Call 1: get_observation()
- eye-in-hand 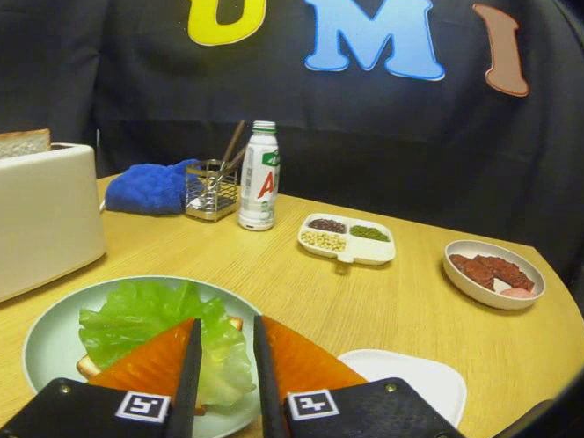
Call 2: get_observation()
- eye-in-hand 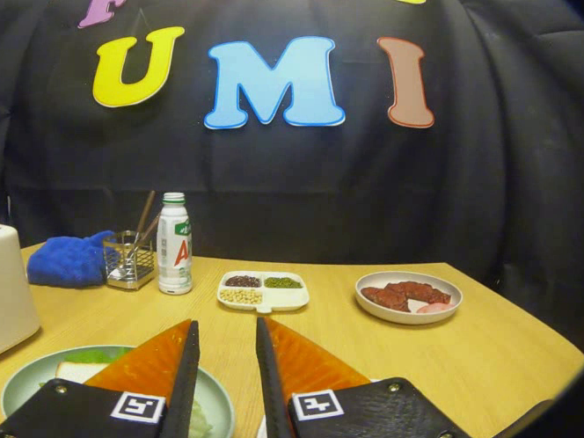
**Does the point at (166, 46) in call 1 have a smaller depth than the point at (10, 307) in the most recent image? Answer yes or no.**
No

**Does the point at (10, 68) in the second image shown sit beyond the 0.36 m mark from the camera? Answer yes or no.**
Yes

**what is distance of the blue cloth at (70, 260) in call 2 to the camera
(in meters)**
0.397 m

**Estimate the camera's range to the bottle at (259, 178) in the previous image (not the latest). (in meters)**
0.463 m

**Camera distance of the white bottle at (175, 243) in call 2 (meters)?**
0.453 m

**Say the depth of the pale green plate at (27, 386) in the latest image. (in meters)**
0.128 m

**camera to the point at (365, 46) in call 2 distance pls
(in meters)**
0.639 m

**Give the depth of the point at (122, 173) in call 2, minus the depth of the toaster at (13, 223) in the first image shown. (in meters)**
0.500 m

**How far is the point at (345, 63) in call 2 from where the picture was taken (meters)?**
0.647 m

